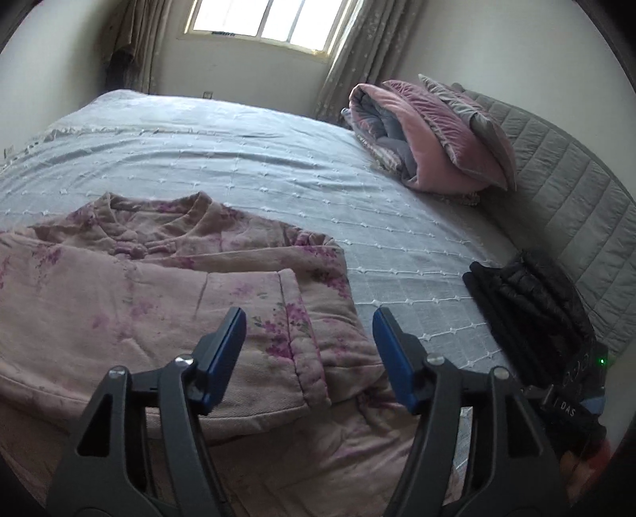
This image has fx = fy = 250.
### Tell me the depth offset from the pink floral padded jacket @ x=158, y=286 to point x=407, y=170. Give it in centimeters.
61.7

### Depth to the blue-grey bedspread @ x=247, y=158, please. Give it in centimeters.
58.1

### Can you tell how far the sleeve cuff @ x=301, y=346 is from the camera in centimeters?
19.7

